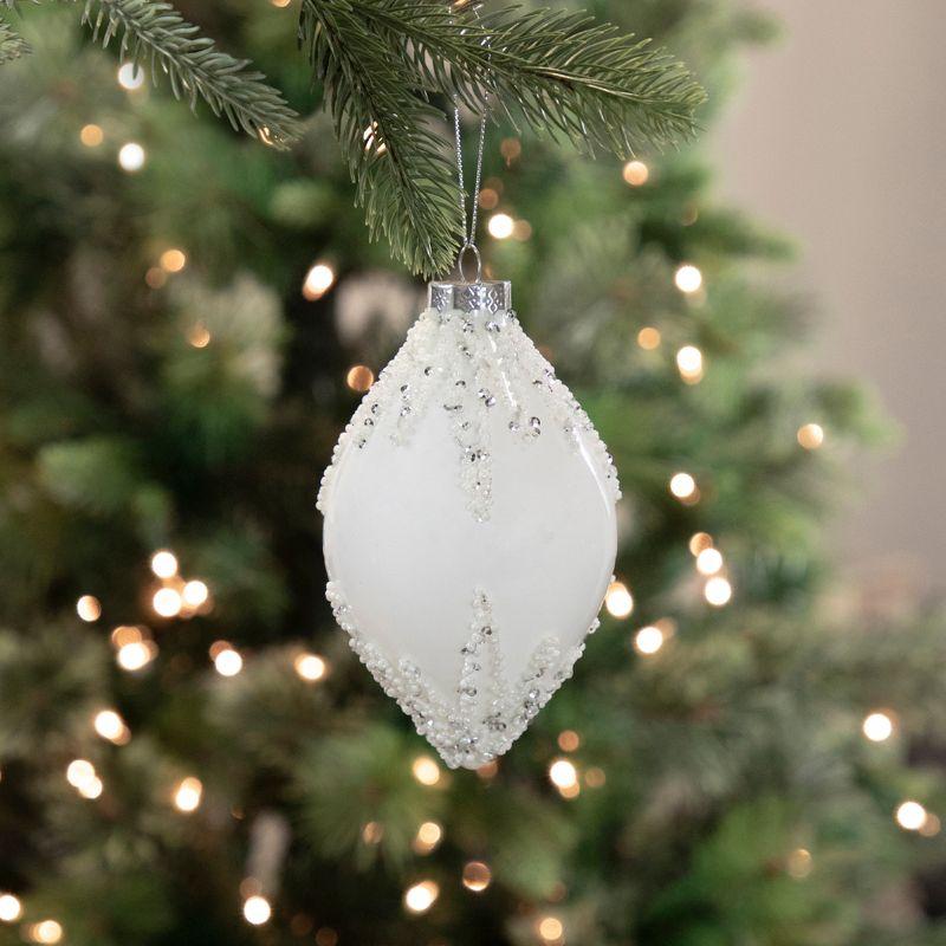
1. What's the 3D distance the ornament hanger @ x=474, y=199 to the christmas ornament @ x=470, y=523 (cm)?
8.7cm
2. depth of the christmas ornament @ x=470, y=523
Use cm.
52.5cm
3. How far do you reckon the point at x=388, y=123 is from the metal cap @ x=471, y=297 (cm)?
7.4cm
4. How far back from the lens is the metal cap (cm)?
53.7cm
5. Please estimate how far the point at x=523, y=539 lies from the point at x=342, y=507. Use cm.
5.3cm
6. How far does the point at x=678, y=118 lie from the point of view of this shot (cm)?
48.3cm
